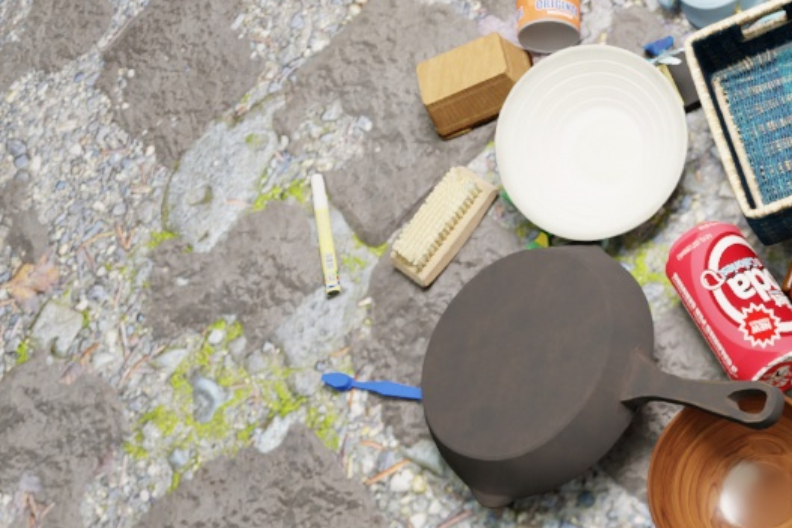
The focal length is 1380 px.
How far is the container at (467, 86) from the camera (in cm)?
134.5
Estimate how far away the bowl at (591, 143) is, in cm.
125.3
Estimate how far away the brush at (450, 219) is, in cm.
130.3
